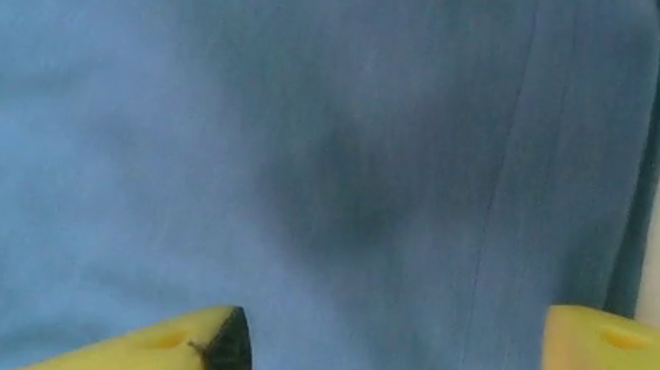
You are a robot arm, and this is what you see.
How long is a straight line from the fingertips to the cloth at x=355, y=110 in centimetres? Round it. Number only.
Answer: 4
